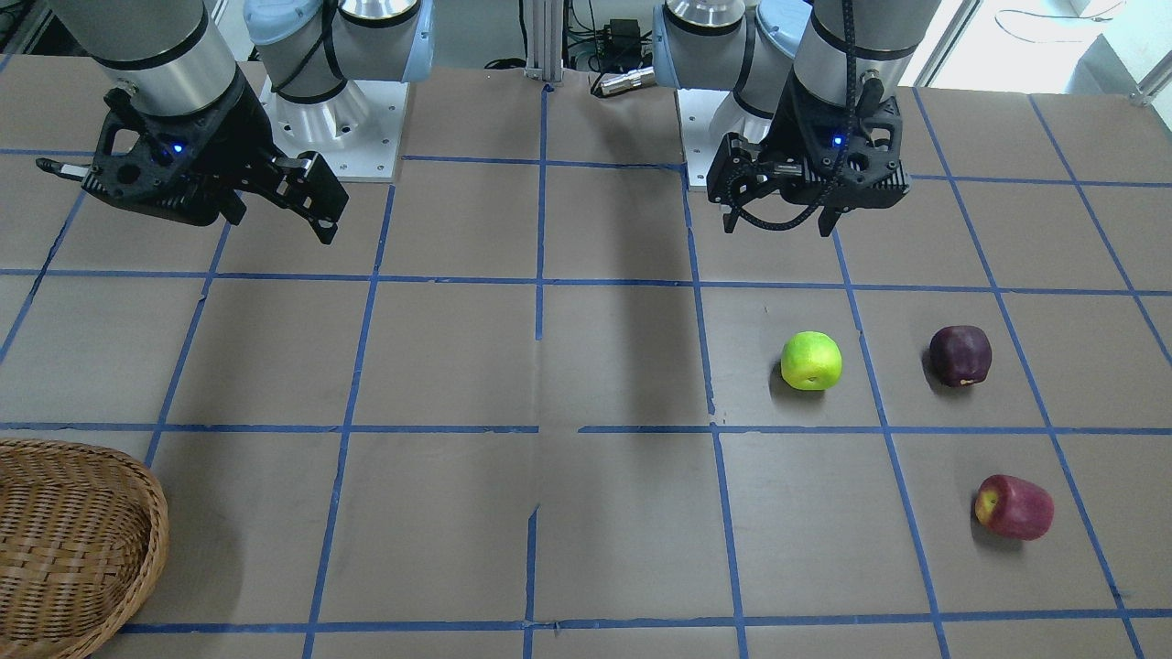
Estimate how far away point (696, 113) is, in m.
1.150
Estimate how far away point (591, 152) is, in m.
1.102
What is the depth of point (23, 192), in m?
1.003
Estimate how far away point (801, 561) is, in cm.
78.2
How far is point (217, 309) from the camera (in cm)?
91.9
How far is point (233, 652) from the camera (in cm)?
70.5
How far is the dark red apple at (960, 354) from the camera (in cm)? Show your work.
Edges: (960, 325), (960, 384)
Real span ≈ 8.3 cm
Span in the image = 384 - 325 = 59 px
Focal length ≈ 640 px
Distance = focal length · real span / span in the image = 640 · 8.3 / 59 = 90.0 cm
